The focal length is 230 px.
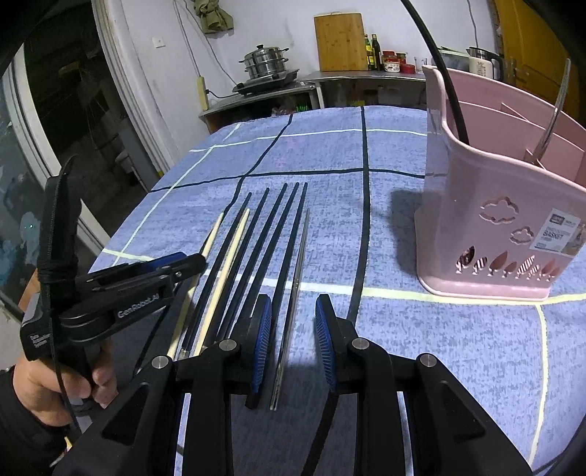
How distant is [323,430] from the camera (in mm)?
97

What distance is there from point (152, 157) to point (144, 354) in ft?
4.57

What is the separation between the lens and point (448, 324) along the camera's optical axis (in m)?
0.12

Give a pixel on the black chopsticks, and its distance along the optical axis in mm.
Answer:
(269, 249), 204 mm

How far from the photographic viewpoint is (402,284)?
5.85 inches

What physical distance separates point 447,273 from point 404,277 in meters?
0.03

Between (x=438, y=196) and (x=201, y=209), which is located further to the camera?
(x=201, y=209)

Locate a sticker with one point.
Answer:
(556, 234)

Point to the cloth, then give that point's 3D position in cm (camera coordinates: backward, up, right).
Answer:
[439, 347], at (-11.0, -6.4, 9.5)

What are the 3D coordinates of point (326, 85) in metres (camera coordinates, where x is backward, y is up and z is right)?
(-1.080, 0.953, 0.213)

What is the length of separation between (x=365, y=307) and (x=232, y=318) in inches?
3.89

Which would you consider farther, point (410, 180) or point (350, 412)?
point (410, 180)

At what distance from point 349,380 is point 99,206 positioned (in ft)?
12.40

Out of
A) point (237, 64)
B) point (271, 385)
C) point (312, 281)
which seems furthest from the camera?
point (237, 64)

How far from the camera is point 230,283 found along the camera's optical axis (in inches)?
7.36

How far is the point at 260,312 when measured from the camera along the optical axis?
10.3cm

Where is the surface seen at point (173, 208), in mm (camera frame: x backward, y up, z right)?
(-304, 57, -177)

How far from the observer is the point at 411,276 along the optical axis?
0.15 meters

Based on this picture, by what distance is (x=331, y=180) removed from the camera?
9.93 inches

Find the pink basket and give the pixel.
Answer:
(476, 204)

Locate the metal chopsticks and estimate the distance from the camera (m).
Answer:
(296, 286), 0.171 m

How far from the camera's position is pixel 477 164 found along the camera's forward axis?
0.07 m
